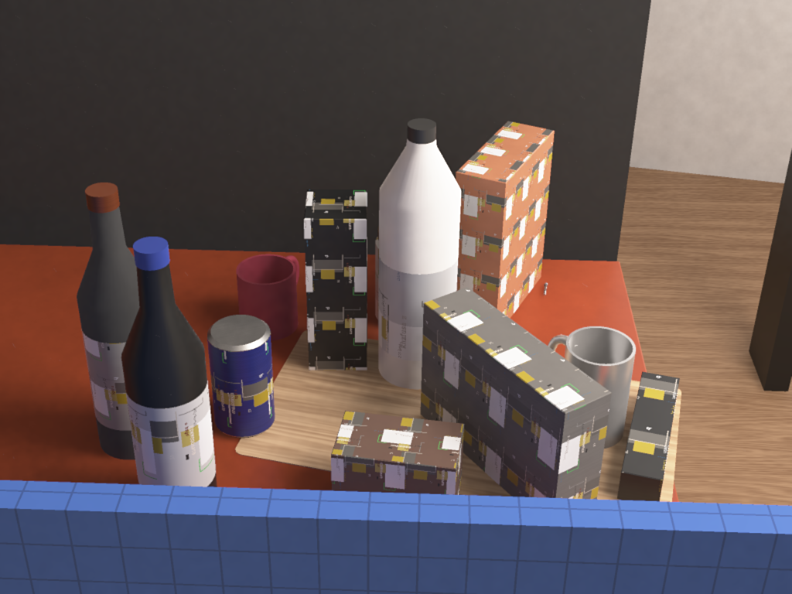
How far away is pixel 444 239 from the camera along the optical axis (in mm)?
1250

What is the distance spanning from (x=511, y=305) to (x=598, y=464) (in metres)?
0.36

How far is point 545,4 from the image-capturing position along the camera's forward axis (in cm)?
148.5

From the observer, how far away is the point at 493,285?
139.9 cm

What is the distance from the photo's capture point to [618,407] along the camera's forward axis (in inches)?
48.70

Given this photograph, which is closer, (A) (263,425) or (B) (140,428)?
(B) (140,428)

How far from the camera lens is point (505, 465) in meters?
1.19

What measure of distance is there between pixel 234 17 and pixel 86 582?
3.430 ft

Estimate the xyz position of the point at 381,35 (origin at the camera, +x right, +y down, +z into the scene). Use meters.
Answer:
(-0.019, -0.339, 1.514)

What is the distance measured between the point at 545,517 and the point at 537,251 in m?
0.97

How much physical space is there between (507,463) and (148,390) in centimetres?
36.8

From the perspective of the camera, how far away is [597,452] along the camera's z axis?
1.13 meters

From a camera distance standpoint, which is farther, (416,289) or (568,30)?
(568,30)

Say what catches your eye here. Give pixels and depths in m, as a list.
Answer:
- bottle [108, 318]: 1.141 m
- can [241, 375]: 1.219 m

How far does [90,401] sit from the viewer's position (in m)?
1.32

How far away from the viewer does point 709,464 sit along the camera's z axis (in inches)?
102.28

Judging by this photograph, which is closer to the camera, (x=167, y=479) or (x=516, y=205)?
(x=167, y=479)

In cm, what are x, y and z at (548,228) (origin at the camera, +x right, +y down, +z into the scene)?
(21.7, -9.7, 165.8)
